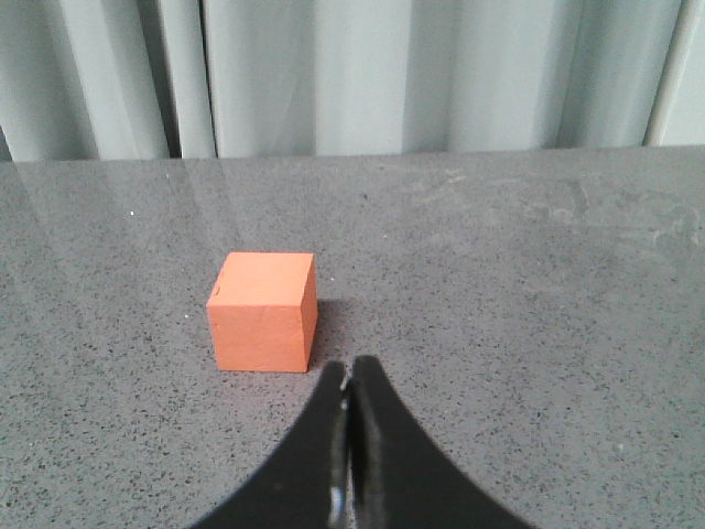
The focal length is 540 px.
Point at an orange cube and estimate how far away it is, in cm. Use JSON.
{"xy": [262, 303], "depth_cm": 34.1}
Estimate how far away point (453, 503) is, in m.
0.07
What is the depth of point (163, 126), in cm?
67.4
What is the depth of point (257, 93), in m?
0.64
